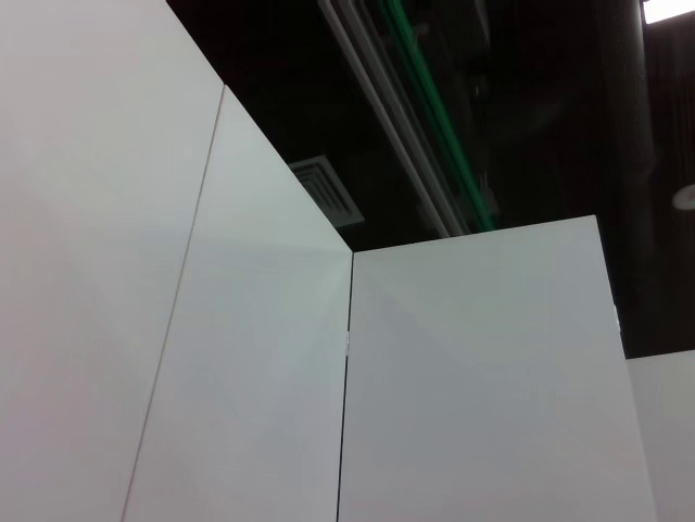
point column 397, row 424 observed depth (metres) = 0.96
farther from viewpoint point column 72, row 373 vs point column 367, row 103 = point column 367, row 103
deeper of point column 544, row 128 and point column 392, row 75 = point column 544, row 128
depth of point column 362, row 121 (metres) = 3.14
